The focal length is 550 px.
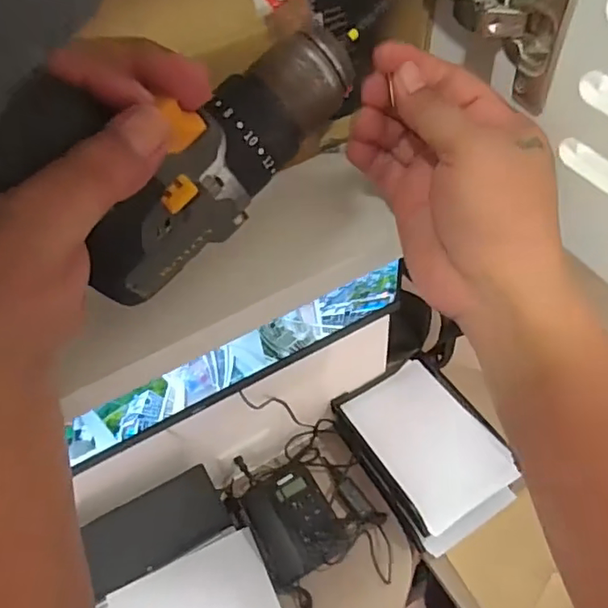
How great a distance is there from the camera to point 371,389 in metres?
1.209

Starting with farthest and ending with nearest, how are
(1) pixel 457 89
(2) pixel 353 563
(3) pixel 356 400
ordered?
1. (3) pixel 356 400
2. (2) pixel 353 563
3. (1) pixel 457 89

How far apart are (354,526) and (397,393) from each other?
0.285 meters

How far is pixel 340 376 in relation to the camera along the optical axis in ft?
3.904

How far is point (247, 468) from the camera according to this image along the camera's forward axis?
116.4cm

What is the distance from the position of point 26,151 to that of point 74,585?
21.4cm

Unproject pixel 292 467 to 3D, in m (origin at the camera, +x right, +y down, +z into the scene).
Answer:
(-0.024, 0.340, 1.151)

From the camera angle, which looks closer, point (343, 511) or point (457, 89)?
point (457, 89)

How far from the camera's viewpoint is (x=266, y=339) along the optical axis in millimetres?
777

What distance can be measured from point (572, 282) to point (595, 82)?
0.098 m

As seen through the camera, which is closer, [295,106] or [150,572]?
[295,106]

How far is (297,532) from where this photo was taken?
108.1 centimetres

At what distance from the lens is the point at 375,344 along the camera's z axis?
3.944 ft

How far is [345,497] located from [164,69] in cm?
105.7

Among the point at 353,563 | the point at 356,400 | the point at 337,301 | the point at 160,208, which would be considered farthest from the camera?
the point at 356,400

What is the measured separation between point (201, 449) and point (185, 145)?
94.8cm

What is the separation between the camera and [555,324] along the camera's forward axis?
9.70 inches

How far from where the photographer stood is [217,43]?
28.7cm

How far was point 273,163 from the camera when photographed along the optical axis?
0.846 feet

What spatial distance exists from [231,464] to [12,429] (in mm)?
970

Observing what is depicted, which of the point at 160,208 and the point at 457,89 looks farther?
the point at 457,89

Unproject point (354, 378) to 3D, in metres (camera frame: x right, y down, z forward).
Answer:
(0.110, 0.163, 1.208)

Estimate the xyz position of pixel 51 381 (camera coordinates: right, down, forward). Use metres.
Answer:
(-0.107, 0.033, 0.234)
